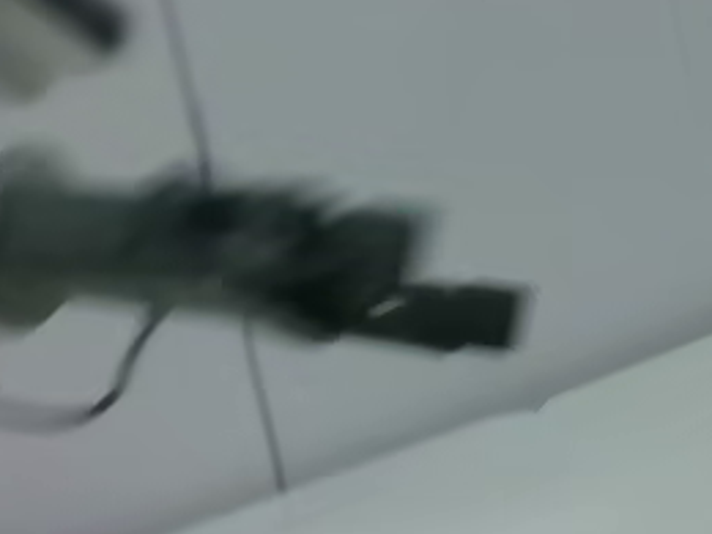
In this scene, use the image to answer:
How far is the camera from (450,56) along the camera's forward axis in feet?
3.32

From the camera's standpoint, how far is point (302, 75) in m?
0.97

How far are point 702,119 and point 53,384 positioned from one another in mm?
462

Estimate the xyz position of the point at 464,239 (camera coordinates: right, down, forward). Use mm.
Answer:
(67, -17, 1023)

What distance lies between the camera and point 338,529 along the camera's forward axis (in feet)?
2.80

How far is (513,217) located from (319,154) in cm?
13.8

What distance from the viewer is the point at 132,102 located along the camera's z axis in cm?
93.3

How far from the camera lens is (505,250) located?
1036mm

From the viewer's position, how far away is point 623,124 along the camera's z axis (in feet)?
3.50

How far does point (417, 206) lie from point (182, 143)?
154 millimetres

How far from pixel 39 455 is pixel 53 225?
0.41m

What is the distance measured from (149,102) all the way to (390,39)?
0.15 meters

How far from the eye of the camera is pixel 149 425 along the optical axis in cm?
94.2

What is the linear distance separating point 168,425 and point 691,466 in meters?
0.30

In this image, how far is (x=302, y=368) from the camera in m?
0.98

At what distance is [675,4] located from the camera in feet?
3.54

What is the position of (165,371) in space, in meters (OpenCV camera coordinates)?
(-0.108, 0.059, 0.946)

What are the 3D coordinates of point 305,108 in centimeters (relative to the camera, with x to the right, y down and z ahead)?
(-3.0, -9.3, 97.5)
